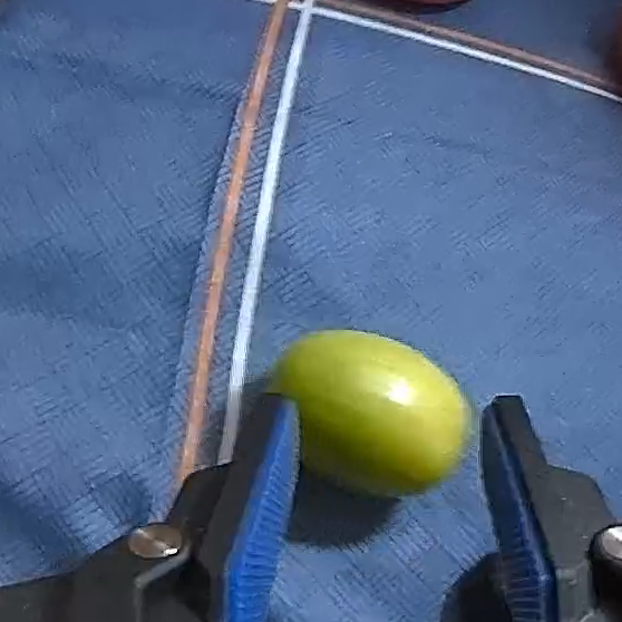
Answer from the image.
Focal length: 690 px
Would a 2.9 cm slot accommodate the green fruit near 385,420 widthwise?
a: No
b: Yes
a
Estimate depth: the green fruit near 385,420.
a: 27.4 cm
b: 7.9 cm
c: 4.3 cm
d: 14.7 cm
d
